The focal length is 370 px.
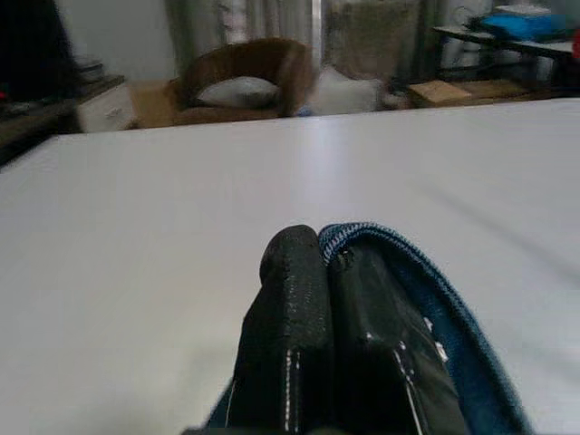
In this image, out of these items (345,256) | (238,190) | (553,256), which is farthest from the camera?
(238,190)

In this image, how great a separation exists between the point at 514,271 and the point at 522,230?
0.06 meters

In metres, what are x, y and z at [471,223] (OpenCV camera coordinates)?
(0.160, 0.007, 0.332)

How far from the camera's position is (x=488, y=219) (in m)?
0.34

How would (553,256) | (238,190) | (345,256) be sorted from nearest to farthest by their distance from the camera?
(345,256), (553,256), (238,190)

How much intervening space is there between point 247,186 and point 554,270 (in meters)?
0.30

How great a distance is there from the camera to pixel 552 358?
207mm

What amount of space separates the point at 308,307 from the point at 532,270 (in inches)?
10.78

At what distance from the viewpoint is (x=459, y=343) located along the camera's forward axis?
0.09 metres

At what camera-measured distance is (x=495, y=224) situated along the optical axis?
328mm

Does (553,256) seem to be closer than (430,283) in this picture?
No

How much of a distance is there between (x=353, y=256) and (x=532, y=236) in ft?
0.98

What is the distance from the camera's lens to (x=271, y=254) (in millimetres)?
79

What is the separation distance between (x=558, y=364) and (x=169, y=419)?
0.693 feet

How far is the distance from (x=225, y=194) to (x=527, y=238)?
299 mm

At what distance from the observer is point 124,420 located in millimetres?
192

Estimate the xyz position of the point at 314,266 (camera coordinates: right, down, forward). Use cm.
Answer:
(0.4, 1.0, 7.1)

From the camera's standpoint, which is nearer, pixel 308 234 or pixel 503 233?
pixel 308 234

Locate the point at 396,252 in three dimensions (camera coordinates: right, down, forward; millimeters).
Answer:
(25, 9, 89)

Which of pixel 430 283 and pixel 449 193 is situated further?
pixel 449 193

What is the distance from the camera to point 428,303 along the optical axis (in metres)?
0.09

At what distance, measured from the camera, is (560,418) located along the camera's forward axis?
0.18 metres

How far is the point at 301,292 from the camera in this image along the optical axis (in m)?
0.06
